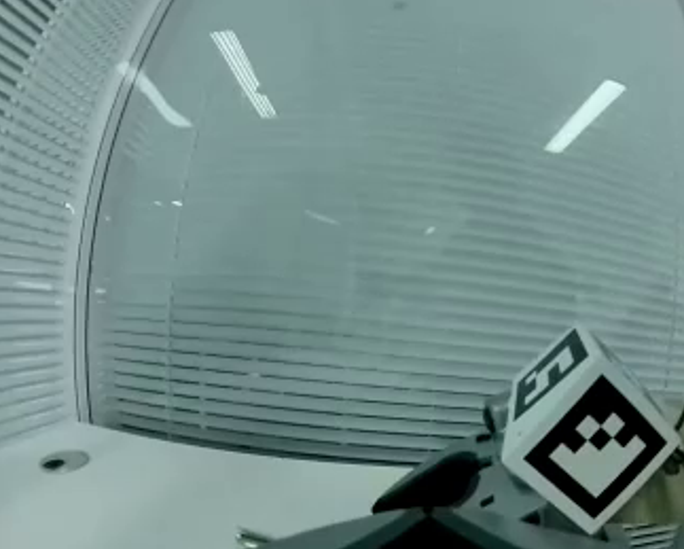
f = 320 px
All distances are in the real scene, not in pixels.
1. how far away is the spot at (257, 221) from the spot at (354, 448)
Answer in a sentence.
The direct distance between the spot at (354, 448) and the spot at (257, 221) works out to 14 inches.
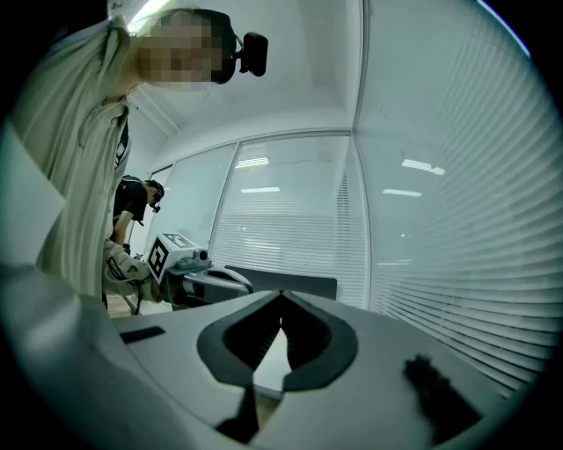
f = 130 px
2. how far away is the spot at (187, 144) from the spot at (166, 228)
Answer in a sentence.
The direct distance between the spot at (166, 228) and the spot at (187, 144) works out to 47 inches.
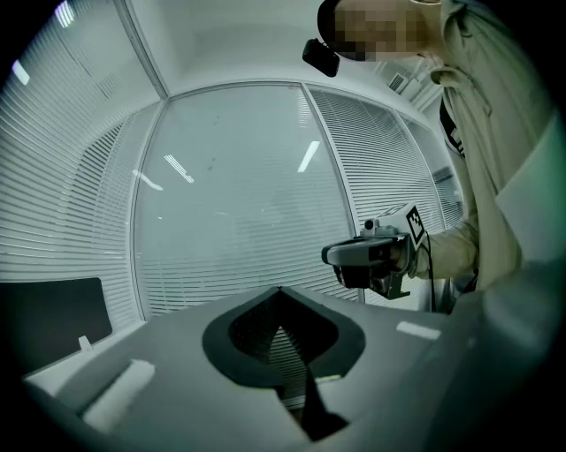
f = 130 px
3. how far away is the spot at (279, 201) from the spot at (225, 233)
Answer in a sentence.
The direct distance between the spot at (225, 233) and the spot at (279, 201) works out to 10 inches.
